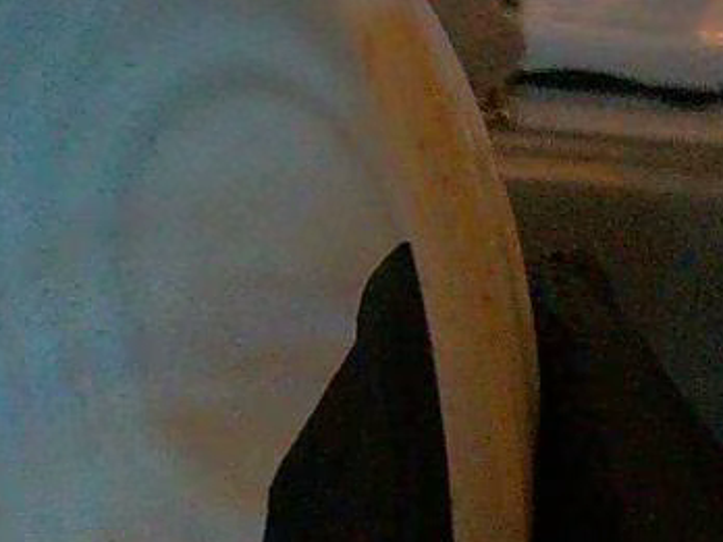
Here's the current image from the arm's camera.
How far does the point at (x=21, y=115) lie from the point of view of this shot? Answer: Along the camera's viewing axis, the point at (x=21, y=115) is 14.5 cm out.
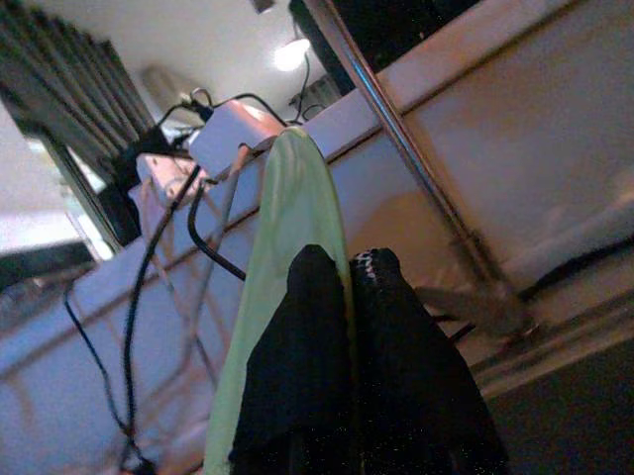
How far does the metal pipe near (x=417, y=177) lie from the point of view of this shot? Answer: Along the camera's viewing axis, the metal pipe near (x=417, y=177) is 31.1 cm out.
